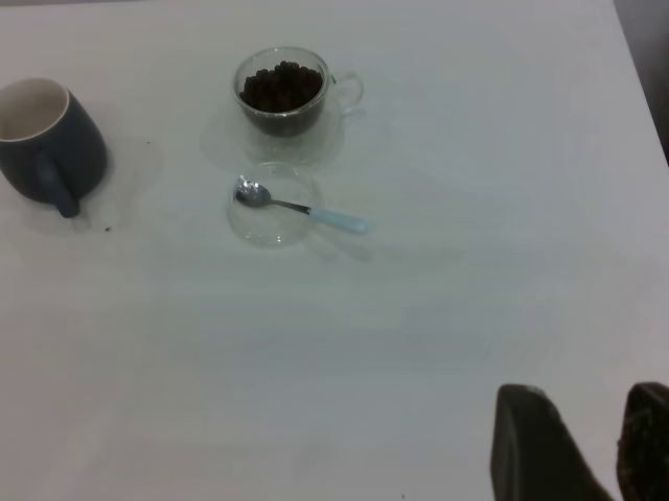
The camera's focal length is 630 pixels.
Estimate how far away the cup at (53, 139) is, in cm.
57.9
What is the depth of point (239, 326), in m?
0.520
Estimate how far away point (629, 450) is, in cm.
12.5
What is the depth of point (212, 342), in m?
0.513
